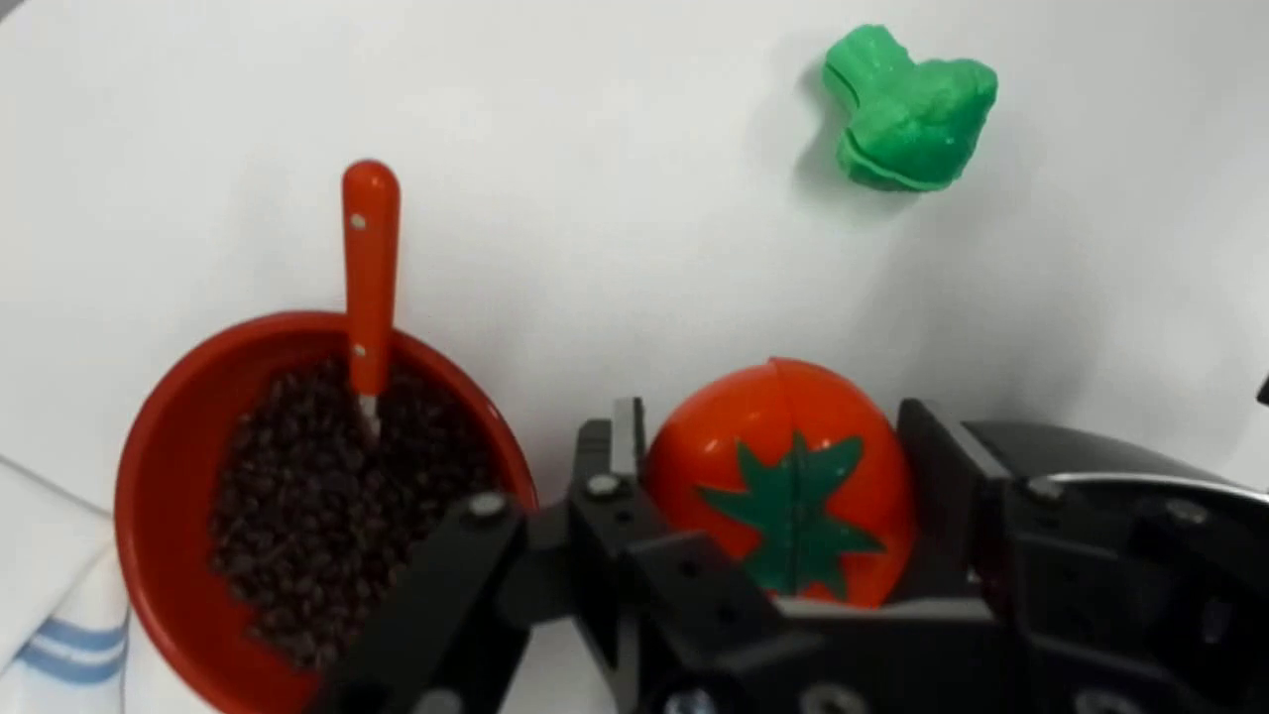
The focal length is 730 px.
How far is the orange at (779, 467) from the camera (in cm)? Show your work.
Actual size: about 5.4 cm
Opposite edges: (687, 401), (907, 558)
Size in pixels = sqrt((907 - 687)^2 + (558 - 401)^2) = 270 px
Depth = focal length * actual size / size in pixels = 730 * 5.4 / 270 = 14.6 cm
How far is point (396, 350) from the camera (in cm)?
26.2
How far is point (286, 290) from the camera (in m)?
0.317
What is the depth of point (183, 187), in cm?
31.7
